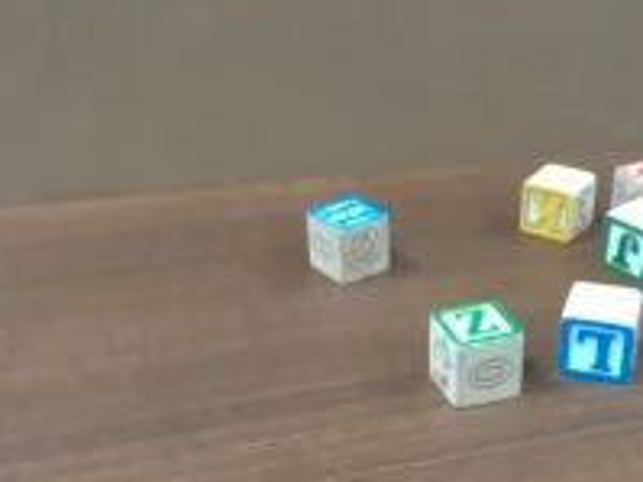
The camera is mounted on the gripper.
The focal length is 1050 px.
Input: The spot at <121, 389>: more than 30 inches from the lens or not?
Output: no
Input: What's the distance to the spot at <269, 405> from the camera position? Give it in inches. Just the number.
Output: 16.7
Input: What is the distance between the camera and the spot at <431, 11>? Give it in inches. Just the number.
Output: 23.5
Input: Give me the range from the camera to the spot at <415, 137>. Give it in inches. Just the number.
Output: 24.9
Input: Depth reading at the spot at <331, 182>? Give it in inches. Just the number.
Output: 24.3
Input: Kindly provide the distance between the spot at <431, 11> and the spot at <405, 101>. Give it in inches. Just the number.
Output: 2.1
